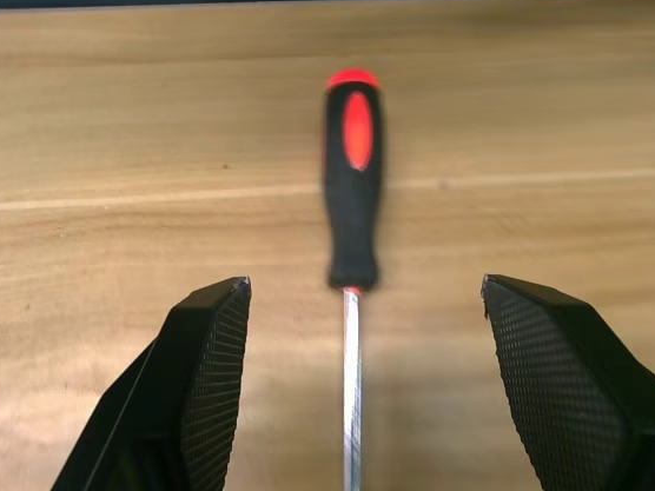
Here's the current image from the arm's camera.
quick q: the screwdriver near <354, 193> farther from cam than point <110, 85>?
No
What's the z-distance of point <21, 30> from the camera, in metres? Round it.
It's roughly 0.22 metres from the lens.
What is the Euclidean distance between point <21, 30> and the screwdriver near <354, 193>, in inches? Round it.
~7 inches
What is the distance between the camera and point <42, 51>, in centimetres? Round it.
Roughly 22 centimetres from the viewpoint.
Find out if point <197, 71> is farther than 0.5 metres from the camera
No
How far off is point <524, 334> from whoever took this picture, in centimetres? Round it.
Around 8 centimetres.
